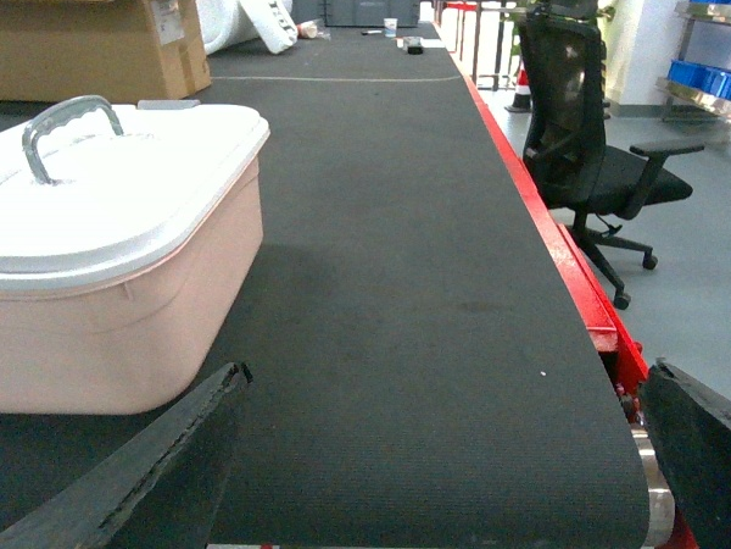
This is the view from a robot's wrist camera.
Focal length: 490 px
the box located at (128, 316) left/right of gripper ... left
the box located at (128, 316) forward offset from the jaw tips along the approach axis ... 161 mm
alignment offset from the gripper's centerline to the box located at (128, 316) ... left 174 mm / down 102 mm
